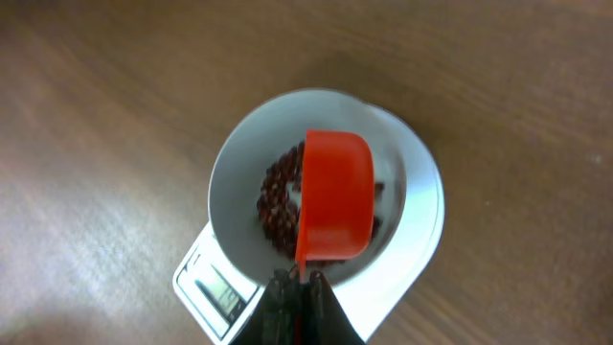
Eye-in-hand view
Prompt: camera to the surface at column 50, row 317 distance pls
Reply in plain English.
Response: The surface at column 50, row 317 sits 12.9 inches from the camera.

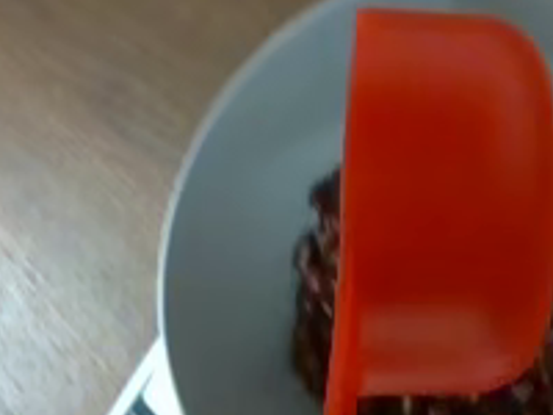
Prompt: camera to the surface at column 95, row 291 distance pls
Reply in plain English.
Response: The surface at column 95, row 291 sits 12.5 inches from the camera.

